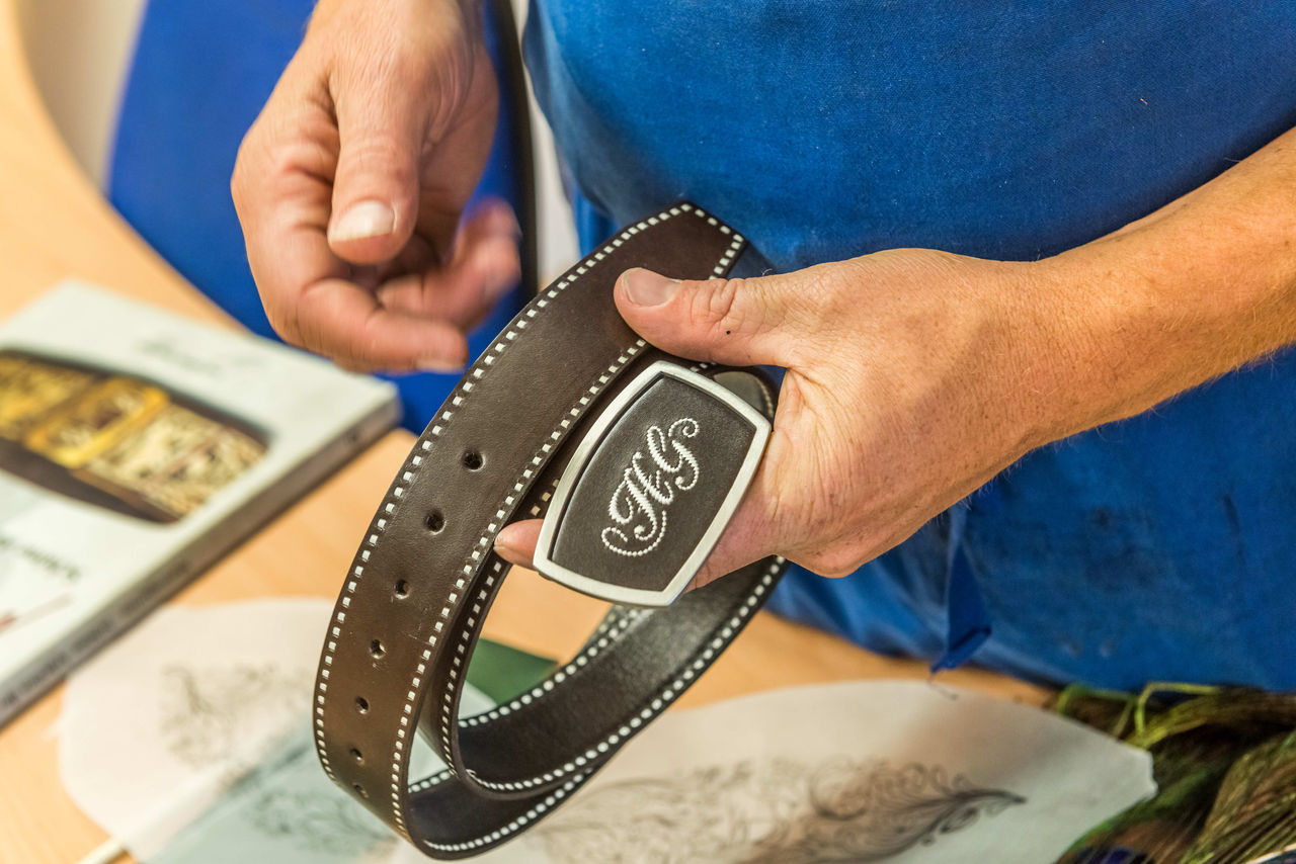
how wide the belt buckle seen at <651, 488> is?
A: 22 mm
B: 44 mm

B

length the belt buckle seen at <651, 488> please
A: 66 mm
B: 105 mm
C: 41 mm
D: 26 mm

A

